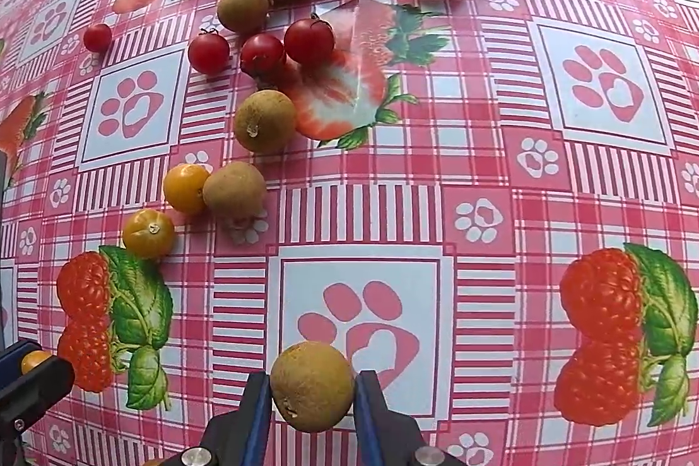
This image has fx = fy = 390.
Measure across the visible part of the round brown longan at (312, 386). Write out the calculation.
True size ≈ 2.8 cm
Opposite edges: (296, 344), (330, 429)
Apparent size = √((330 - 296)² + (429 - 344)²) = 92 px
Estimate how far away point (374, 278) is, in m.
0.15
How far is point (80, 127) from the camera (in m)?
0.20
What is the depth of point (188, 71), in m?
0.18
